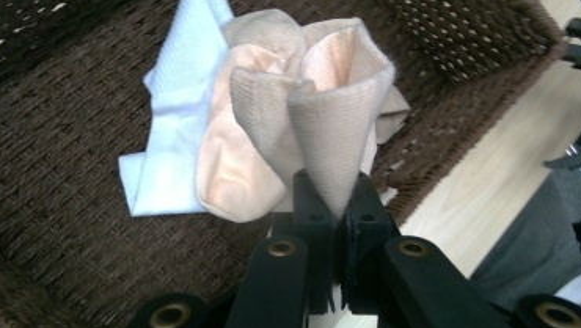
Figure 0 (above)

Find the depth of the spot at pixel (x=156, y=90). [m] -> 0.254m
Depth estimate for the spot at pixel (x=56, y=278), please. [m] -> 0.242m
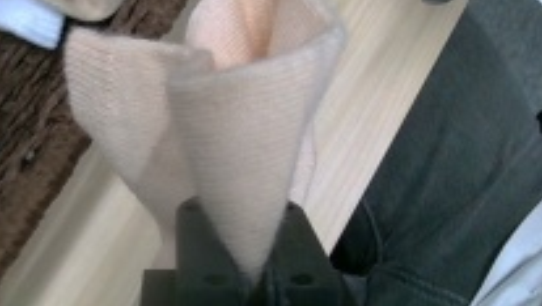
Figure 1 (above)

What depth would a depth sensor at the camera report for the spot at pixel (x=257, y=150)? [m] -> 0.087m
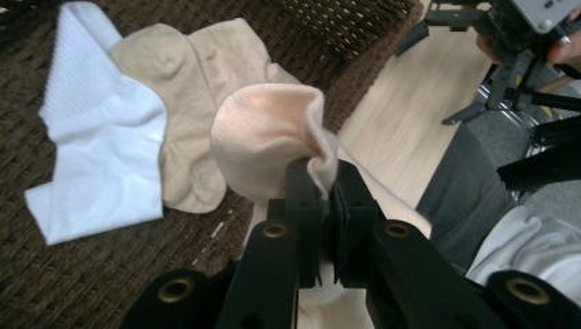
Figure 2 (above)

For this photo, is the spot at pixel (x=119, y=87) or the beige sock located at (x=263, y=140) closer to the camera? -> The beige sock located at (x=263, y=140)
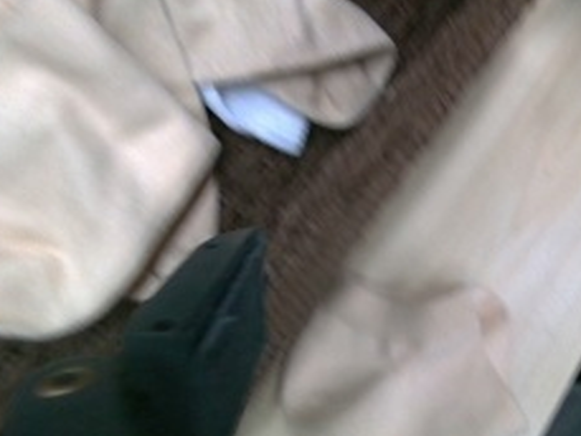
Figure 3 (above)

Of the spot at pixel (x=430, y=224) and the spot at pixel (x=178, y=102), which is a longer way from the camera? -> The spot at pixel (x=430, y=224)
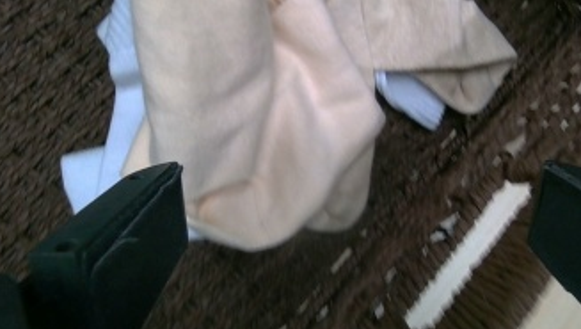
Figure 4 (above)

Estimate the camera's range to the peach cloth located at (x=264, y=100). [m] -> 0.170m
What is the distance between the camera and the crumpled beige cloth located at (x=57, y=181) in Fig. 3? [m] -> 0.210m
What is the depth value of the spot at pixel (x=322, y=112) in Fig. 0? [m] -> 0.082m
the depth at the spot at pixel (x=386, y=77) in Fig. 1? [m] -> 0.357m
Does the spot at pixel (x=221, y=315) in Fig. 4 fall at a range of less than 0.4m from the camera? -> Yep
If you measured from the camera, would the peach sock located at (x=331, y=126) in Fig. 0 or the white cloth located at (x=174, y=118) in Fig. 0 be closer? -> The peach sock
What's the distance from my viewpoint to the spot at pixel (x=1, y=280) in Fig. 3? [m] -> 0.205m
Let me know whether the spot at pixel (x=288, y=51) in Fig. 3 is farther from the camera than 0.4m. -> Nope
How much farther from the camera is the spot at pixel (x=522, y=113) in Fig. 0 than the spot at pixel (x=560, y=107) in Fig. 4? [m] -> 0.216m
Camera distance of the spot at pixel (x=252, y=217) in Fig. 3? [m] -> 0.248m
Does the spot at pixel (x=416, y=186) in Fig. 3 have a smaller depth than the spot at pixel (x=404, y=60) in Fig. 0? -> Yep
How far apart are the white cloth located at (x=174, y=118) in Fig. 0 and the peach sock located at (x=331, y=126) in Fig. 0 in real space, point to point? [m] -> 0.212m
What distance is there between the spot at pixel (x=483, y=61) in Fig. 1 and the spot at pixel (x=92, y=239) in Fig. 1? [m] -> 0.343m
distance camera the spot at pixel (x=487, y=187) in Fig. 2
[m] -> 0.444m
